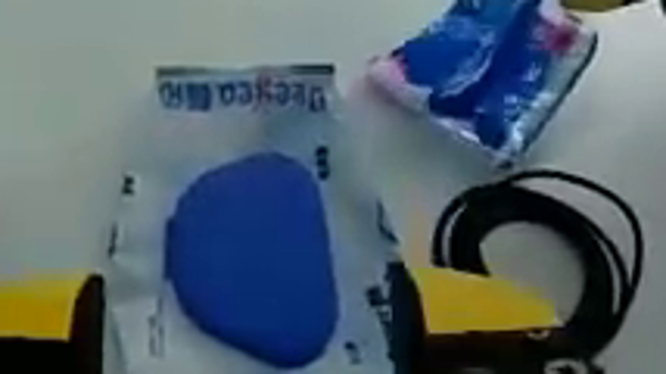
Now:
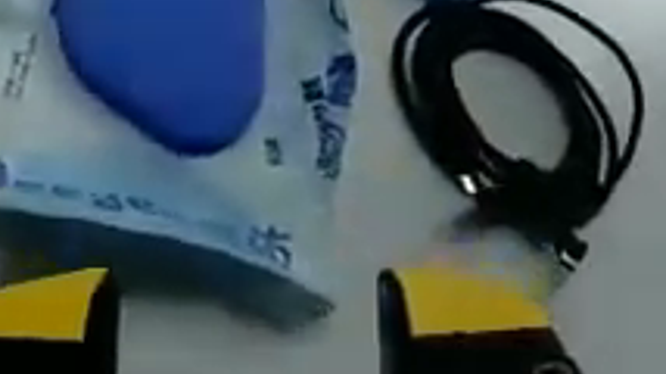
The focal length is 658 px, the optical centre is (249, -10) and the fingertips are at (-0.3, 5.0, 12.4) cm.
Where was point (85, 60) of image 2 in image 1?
[200, 310]
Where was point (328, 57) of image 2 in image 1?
[383, 266]
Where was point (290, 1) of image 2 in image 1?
[347, 226]
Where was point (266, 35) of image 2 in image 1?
[332, 259]
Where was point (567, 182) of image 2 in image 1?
[584, 321]
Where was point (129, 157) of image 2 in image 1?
out of view
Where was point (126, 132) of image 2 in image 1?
[244, 361]
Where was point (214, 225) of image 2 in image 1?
out of view
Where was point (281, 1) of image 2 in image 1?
[340, 227]
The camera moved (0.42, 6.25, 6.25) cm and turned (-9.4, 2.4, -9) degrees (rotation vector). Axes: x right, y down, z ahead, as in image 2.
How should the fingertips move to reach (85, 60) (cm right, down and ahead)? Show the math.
Same point in image 1: (200, 310)
Lens distortion: too large to triangulate
Depth by eye ≈ 19.7 cm
Right of the camera = (x - centre x) · depth / focal length = (85 - 249) · 19.7 / 658 = -4.9 cm
Down from the camera = (y - centre y) · depth / focal length = (60 - (-10)) · 19.7 / 658 = 2.1 cm
From the fingertips = (right, down, depth) - fingertips = (-4.9, 2.1, 19.7) - (-0.3, 5.0, 12.4) = (-4.6, -2.9, 7.3) cm
Between the fingers? no
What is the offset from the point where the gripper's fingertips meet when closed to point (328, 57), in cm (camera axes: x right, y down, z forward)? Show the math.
Same point in image 1: (383, 266)
Lens distortion: too large to triangulate
Depth by eye ≈ 23.8 cm
Right of the camera = (x - centre x) · depth / focal length = (328 - 249) · 23.8 / 658 = 2.9 cm
Down from the camera = (y - centre y) · depth / focal length = (57 - (-10)) · 23.8 / 658 = 2.4 cm
From the fingertips = (right, down, depth) - fingertips = (2.9, 2.4, 23.8) - (-0.3, 5.0, 12.4) = (3.2, -2.6, 11.4) cm
Between the fingers? no
